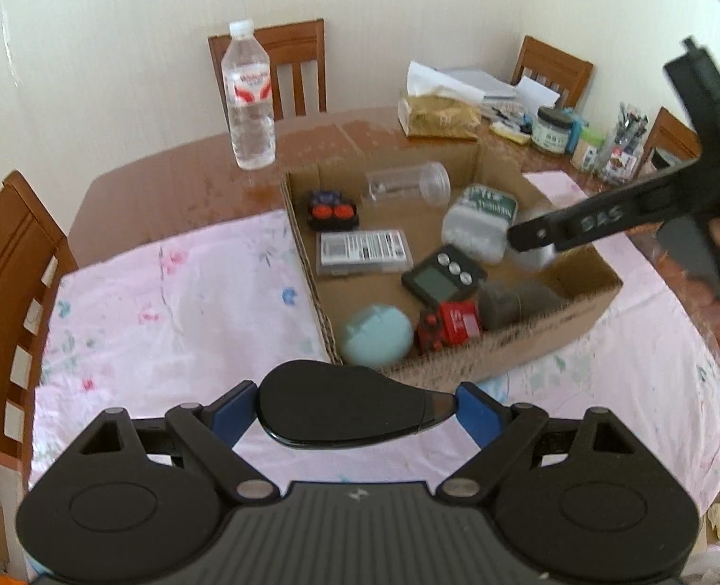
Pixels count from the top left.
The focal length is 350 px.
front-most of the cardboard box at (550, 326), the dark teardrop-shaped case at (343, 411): dark teardrop-shaped case
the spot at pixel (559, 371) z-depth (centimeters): 27.0
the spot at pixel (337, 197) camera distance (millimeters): 355
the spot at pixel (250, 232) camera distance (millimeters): 372
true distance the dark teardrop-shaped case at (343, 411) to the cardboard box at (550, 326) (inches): 6.8
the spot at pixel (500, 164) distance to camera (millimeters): 365
